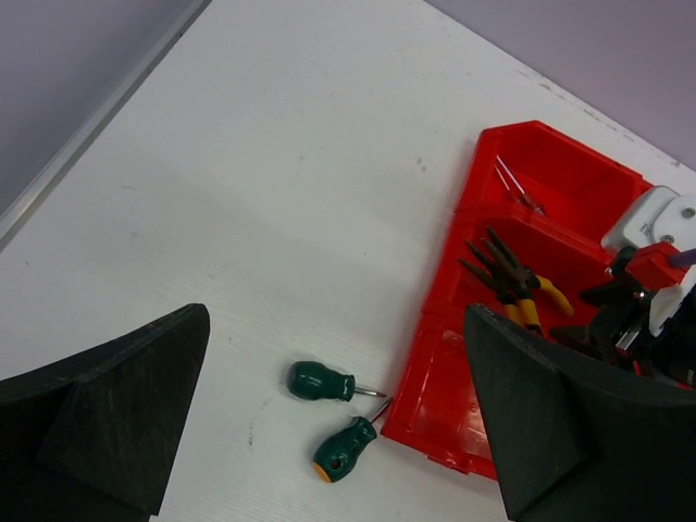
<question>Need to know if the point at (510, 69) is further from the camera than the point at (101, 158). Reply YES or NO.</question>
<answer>YES</answer>
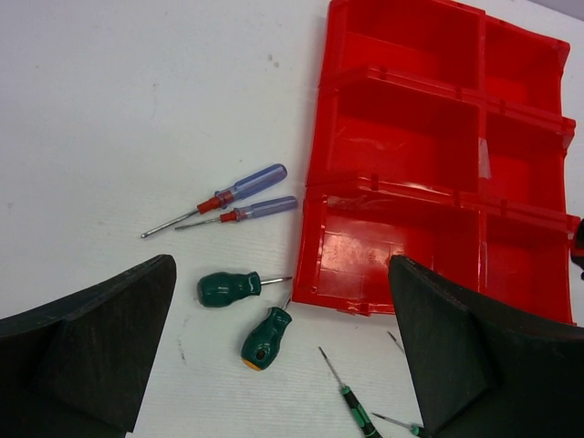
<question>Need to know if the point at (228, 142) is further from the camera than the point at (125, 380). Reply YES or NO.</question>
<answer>YES</answer>
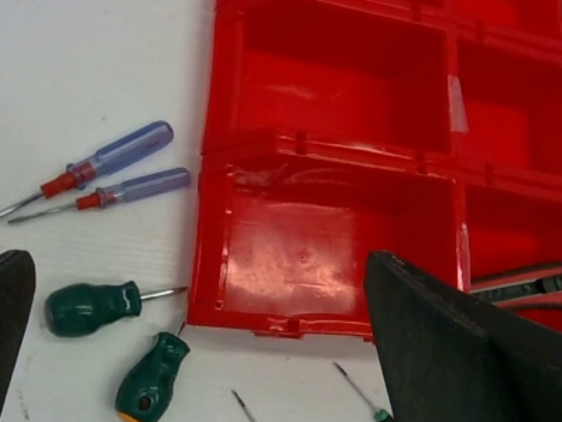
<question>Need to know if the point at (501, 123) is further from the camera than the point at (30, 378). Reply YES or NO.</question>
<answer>YES</answer>
